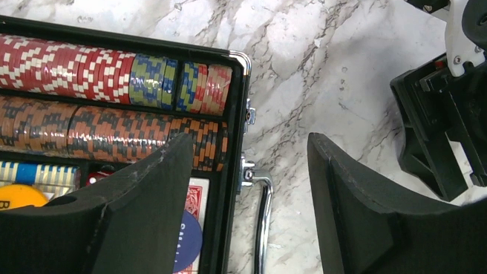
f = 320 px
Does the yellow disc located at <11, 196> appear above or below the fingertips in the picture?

below

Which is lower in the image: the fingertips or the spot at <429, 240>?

the spot at <429, 240>

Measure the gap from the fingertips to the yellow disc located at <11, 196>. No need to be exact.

19 centimetres

